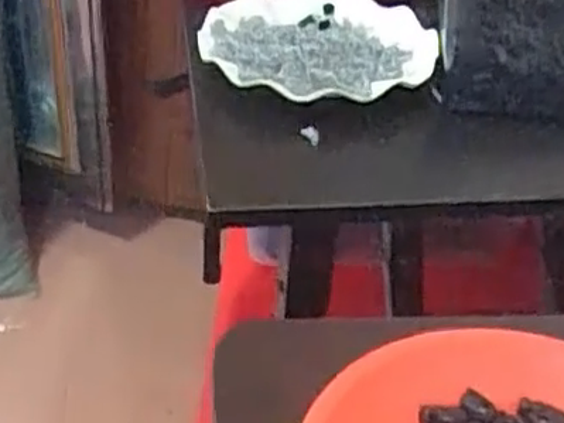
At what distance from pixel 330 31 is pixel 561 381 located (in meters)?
0.376

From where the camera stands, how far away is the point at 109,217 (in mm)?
1681

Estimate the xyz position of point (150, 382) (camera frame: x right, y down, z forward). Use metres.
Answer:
(-0.217, 0.280, 1.438)

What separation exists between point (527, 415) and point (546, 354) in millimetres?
36

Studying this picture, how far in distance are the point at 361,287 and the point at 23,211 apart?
47.60 inches

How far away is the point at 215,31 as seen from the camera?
0.703 metres

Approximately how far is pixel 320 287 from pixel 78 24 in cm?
101.1

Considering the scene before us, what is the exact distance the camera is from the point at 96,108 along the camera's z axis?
62.59 inches

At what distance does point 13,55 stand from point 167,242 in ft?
1.515

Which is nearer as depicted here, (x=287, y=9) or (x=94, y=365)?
(x=287, y=9)

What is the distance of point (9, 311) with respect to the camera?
59.75 inches

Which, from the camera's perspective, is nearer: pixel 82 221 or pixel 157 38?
pixel 157 38

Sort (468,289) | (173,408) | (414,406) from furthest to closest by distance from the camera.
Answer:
1. (173,408)
2. (468,289)
3. (414,406)

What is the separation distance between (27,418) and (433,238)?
3.545ft

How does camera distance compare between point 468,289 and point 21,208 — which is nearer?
point 468,289

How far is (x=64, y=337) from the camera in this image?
4.839 ft

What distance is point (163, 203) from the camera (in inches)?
65.18

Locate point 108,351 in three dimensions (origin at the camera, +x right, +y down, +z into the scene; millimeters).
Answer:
(-295, 236, 1469)

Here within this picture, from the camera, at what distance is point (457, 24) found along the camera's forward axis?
24.99 inches

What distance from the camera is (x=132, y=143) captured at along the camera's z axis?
1.594m

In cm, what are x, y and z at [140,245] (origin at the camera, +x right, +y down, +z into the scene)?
(-27.9, 6.7, 170.1)

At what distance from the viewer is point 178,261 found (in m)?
1.696

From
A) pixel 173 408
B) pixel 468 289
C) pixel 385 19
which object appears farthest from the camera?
pixel 173 408
